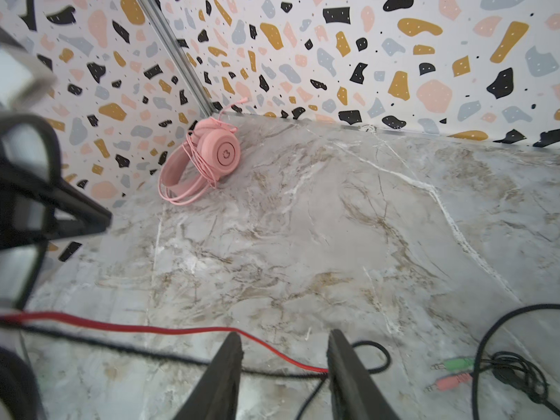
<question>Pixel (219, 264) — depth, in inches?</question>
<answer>17.2</answer>
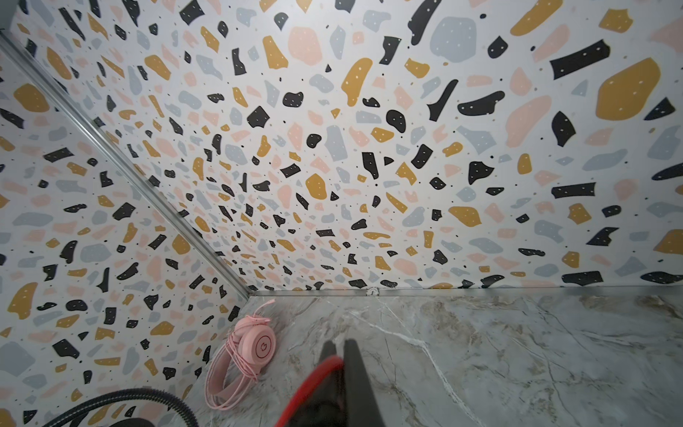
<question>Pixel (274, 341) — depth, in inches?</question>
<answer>27.6</answer>
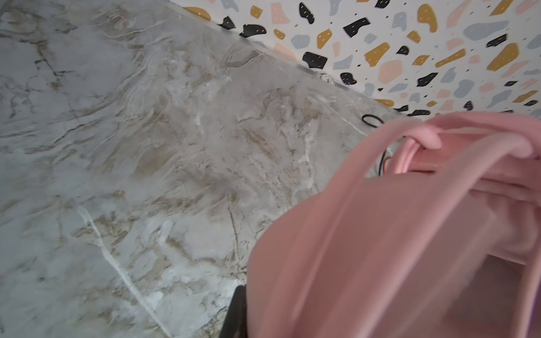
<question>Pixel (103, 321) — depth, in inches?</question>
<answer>8.7</answer>
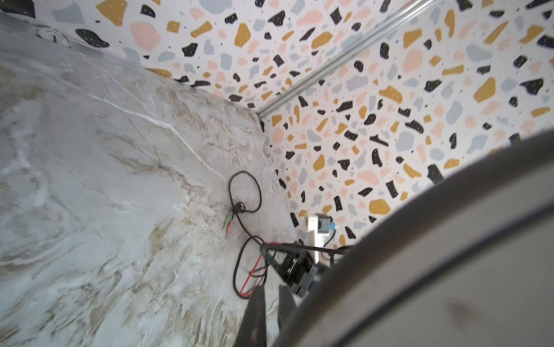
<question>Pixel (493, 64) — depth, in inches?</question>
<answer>23.0</answer>
